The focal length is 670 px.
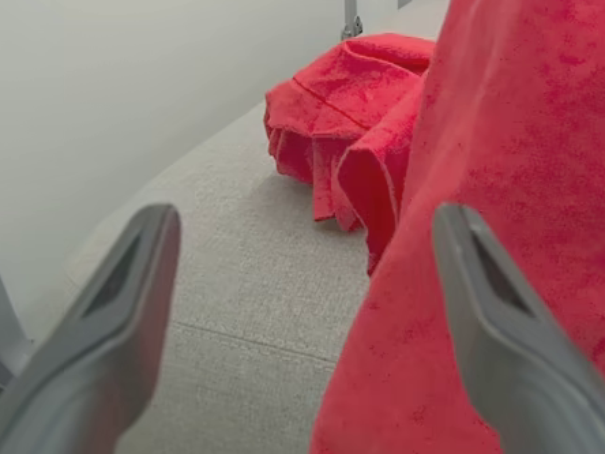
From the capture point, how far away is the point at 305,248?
1.377 feet

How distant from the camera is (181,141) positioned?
1031 mm

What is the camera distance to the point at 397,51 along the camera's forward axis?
1.271ft

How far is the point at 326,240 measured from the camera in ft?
1.384

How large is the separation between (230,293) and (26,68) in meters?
0.478

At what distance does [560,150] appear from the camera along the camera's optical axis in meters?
0.127

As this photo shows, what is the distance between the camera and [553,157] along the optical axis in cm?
12.8

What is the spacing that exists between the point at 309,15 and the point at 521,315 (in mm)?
1357

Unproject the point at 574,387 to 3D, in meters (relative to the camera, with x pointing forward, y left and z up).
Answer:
(0.071, -0.029, -0.017)

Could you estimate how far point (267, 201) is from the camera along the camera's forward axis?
468 mm

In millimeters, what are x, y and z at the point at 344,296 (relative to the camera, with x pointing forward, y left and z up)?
(384, -25, -39)

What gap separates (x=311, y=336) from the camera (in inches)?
14.72

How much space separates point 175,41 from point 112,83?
146mm

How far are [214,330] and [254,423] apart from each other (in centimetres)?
5.7

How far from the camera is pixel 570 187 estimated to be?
0.127 meters

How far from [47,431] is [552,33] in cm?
10.9

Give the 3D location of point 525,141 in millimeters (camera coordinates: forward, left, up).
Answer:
(131, -45, 17)

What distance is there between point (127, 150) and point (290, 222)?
540mm
